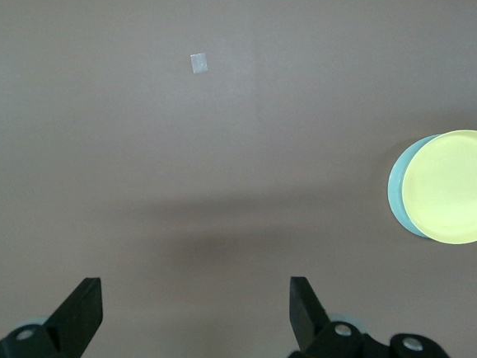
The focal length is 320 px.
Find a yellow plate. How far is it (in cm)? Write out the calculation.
Location: (439, 182)
Edges: (439, 135), (439, 240)
Apparent size = 240 − 135 = 105 px
Real size ≈ 17.4 cm
Distance = focal length × real size / apparent size = 320 × 17.4 / 105 = 53.0 cm
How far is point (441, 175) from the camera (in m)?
0.523
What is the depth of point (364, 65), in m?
0.522
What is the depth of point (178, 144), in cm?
54.8
